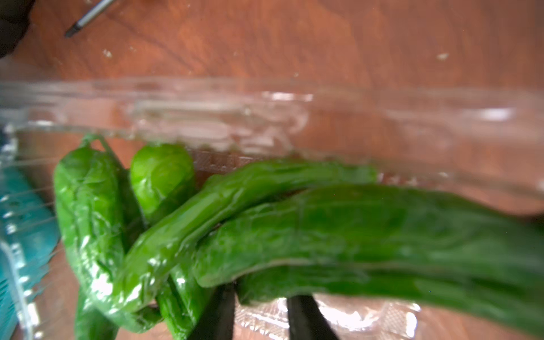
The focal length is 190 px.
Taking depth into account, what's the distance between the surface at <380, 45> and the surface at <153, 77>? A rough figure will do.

10 centimeters

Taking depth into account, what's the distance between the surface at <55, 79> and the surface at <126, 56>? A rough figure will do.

6 centimeters

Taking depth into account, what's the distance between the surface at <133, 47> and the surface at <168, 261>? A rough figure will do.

10 centimeters

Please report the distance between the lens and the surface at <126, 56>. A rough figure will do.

Roughly 10 centimeters.

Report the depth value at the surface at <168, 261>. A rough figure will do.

Estimated at 8 centimeters.

